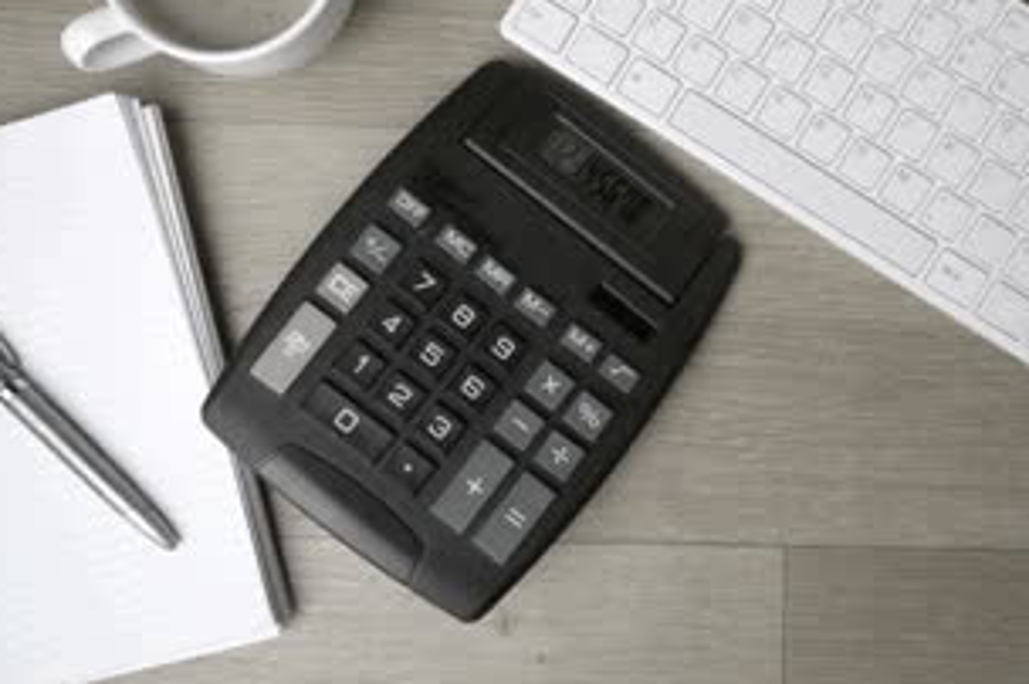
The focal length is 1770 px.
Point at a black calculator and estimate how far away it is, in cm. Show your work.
Pixel: (475, 336)
Opposite edges: (326, 526), (631, 140)
Apparent size = √((631 - 326)² + (526 - 140)²) = 492 px
Physical size ≈ 17.8 cm
Depth = focal length · physical size / apparent size = 1770 · 17.8 / 492 = 64.0 cm
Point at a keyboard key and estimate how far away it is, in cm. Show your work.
Pixel: (803, 184)
Opposite edges: (678, 106), (925, 262)
Apparent size = √((925 - 678)² + (262 - 106)²) = 292 px
Physical size ≈ 10.7 cm
Depth = focal length · physical size / apparent size = 1770 · 10.7 / 292 = 64.9 cm
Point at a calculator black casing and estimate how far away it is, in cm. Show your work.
Pixel: (529, 245)
Opposite edges: (319, 523), (638, 143)
Apparent size = √((638 - 319)² + (523 - 143)²) = 496 px
Physical size ≈ 18.1 cm
Depth = focal length · physical size / apparent size = 1770 · 18.1 / 496 = 64.6 cm
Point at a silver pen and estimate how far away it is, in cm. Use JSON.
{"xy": [28, 401], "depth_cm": 64.8}
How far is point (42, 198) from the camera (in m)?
0.659
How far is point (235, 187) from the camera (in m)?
0.667
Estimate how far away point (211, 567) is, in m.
0.651
